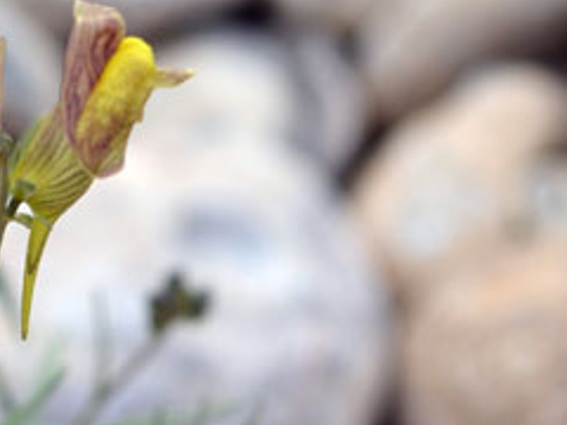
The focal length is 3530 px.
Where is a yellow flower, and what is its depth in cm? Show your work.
Location: (83, 126)
Endpoints: (20, 331), (124, 22)
Apparent size = sqrt((124 - 20)^2 + (331 - 22)^2) = 326 px
True size ≈ 2.7 cm
Distance = focal length * true size / apparent size = 3530 * 2.7 / 326 = 29.2 cm
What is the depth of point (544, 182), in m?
0.653
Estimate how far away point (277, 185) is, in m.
0.616
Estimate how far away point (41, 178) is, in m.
0.292
